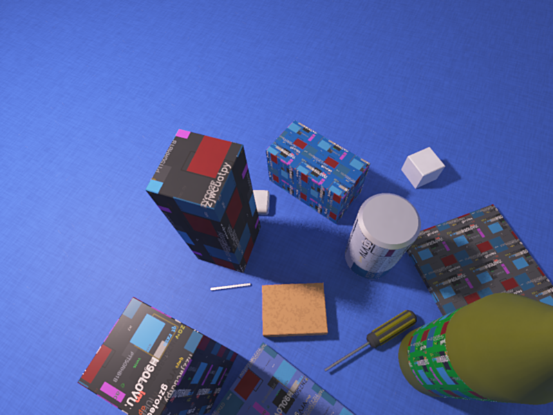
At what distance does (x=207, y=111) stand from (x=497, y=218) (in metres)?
0.479

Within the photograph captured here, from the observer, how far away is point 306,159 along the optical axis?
1.527 feet

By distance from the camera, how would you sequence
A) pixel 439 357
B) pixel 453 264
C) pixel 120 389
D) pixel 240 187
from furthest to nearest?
pixel 453 264 → pixel 240 187 → pixel 439 357 → pixel 120 389

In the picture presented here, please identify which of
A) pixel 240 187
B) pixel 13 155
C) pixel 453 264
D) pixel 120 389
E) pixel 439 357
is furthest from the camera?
pixel 13 155

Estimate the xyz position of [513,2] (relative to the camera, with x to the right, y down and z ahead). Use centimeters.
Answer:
(47.1, -40.8, 70.5)

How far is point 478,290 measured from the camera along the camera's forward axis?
447 mm

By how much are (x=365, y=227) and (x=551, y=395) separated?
19.4 centimetres

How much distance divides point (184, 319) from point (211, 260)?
82mm

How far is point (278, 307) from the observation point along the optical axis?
43.9 cm

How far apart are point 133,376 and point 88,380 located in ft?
0.110

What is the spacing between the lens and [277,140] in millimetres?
482

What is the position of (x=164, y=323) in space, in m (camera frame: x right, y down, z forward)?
(-0.088, 0.091, 0.278)

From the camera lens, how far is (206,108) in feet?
2.024

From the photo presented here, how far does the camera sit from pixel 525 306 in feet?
0.772

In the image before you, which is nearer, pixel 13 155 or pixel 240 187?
pixel 240 187

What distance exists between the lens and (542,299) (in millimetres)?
438

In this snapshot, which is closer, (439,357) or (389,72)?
(439,357)

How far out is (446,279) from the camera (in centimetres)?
45.5

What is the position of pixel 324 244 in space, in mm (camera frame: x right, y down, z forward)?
(67, 52, 495)

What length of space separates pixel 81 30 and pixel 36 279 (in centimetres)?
52.2

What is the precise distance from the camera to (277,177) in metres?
0.517

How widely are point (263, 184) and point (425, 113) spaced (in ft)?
0.975
